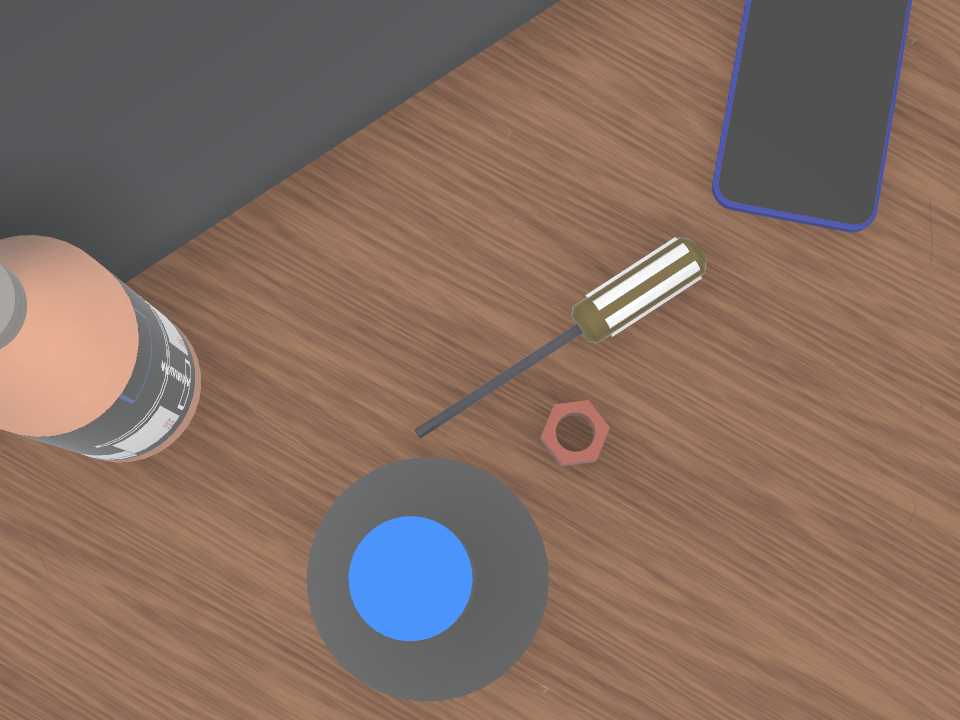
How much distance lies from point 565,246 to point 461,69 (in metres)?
0.09

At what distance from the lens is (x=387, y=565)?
0.39 m

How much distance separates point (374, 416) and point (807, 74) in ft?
0.80

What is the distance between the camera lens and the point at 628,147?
711mm

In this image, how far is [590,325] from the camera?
0.68 meters

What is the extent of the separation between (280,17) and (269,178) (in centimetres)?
15.9

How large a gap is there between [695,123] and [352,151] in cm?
15.3

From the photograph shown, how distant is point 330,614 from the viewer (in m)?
0.48

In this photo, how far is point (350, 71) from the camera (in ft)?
2.08

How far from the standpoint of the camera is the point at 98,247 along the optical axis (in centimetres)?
64.0

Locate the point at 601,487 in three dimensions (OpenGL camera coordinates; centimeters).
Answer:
(5.2, -5.5, -69.1)

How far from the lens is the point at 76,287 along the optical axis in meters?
0.53

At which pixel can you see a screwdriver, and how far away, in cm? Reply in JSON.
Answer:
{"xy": [605, 311], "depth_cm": 68.1}

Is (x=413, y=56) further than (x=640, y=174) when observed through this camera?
No

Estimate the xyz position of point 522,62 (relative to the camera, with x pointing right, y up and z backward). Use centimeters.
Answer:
(1.9, 13.3, -71.6)

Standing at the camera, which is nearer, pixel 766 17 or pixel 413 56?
pixel 413 56

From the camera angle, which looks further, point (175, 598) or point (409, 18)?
point (175, 598)

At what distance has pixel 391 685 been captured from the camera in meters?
0.49
